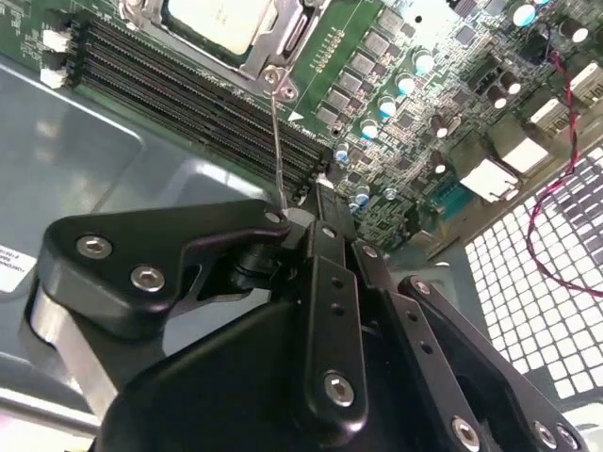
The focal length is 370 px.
The real-world distance between the spot at <136, 132> and the spot at <124, 258> is approximately 16.6 centimeters.
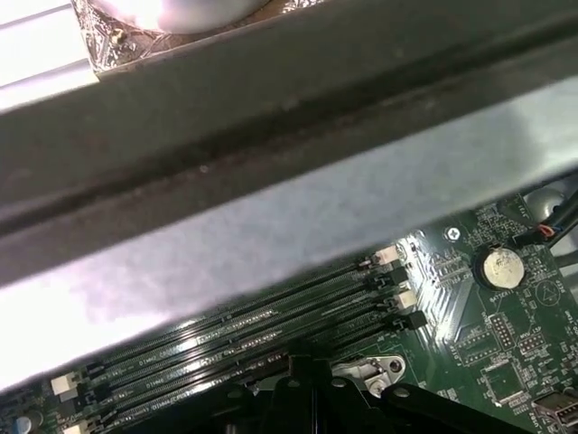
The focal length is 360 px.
The real-world distance between the spot at <41, 401> and the spot at <19, 14> is approximately 22.8 centimeters.
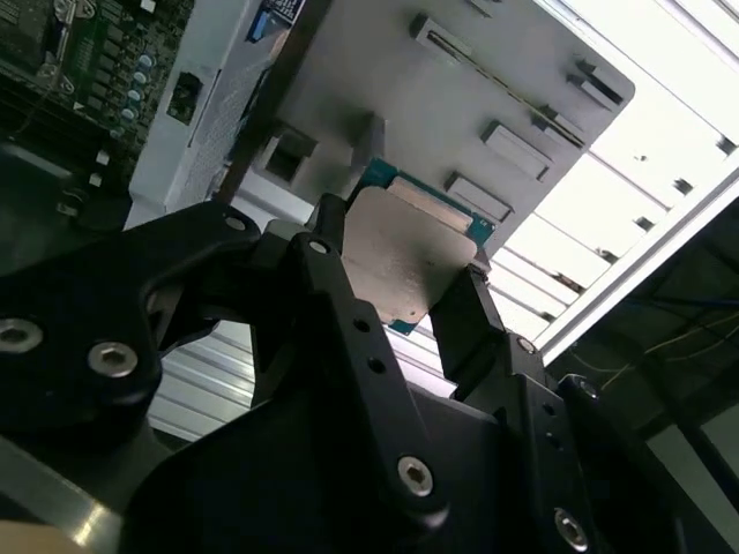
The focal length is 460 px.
The real-world distance between the spot at <102, 289> and the spot at <239, 368> is approximately 44.5 centimeters.
